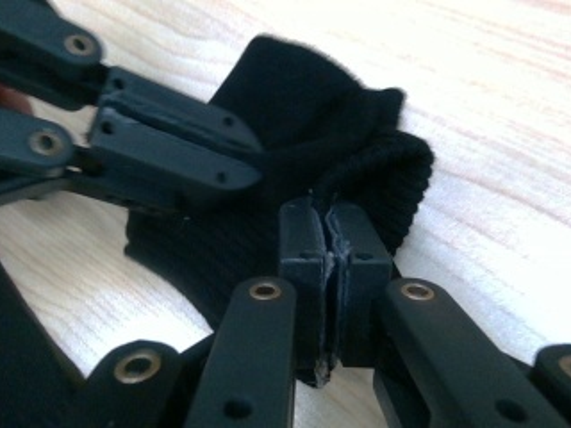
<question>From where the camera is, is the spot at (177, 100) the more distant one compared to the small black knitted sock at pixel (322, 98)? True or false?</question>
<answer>false</answer>
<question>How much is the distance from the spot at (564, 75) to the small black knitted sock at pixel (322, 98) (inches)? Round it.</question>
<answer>Approximately 3 inches.</answer>
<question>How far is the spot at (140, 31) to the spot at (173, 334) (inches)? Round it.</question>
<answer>~5 inches</answer>
